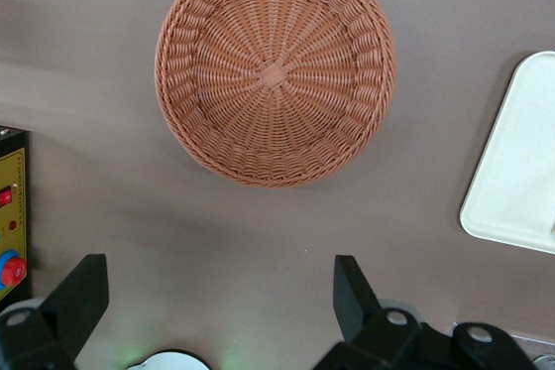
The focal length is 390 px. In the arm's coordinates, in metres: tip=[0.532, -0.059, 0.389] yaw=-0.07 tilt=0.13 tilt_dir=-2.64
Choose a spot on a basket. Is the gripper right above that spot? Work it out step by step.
Basket: pixel (275, 58)
Going straight down, the gripper lands at: (272, 110)
Error right in the image: about 0.004 m
Error up in the image: about 0.070 m
Image right, in the arm's axes = (cos(yaw), sin(yaw)) = (cos(-0.07), sin(-0.07)) = (0.998, -0.070)
Image up, in the arm's axes = (-sin(yaw), cos(yaw)) = (0.070, 0.998)
Move = error right * image right + error up * image up = 0.004 * (0.998, -0.070) + 0.070 * (0.070, 0.998) = (0.009, 0.070) m
Target = tip + move = (0.532, -0.059) + (0.009, 0.070) = (0.541, 0.011) m
Distance to move = sqrt(0.009^2 + 0.070^2) = 0.071 m
Lined up (within 0.02 m)? 0.071 >= 0.02, so no
